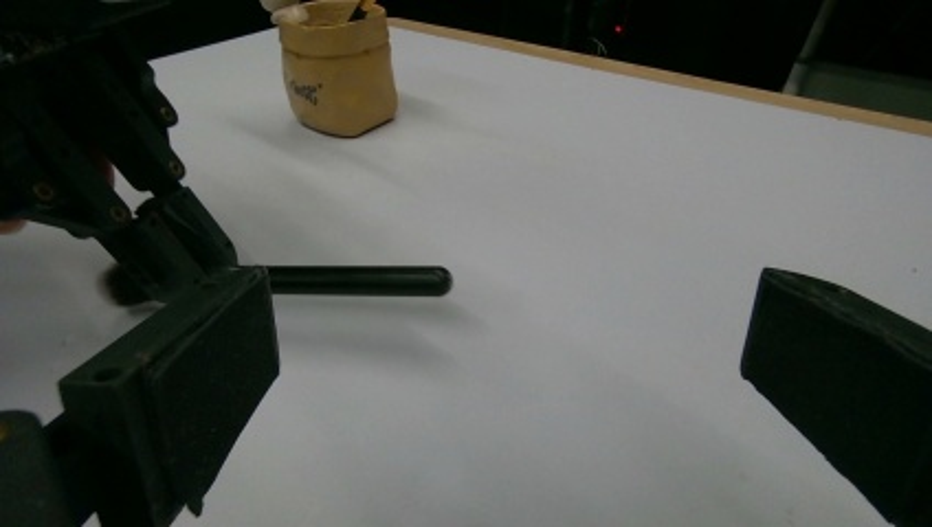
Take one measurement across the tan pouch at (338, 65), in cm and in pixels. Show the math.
Physical size: about 7.4 cm
Edges: (284, 73), (389, 59)
Size in pixels = sqrt((389 - 284)^2 + (73 - 59)^2) = 106 px
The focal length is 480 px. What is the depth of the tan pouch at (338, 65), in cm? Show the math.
Depth = focal length * physical size / size in pixels = 480 * 7.4 / 106 = 33.5 cm
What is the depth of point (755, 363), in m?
0.089
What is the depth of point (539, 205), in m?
0.270
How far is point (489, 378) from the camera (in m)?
0.180
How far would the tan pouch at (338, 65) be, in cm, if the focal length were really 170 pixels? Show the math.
Depth = focal length * physical size / size in pixels = 170 * 7.4 / 106 = 11.9 cm
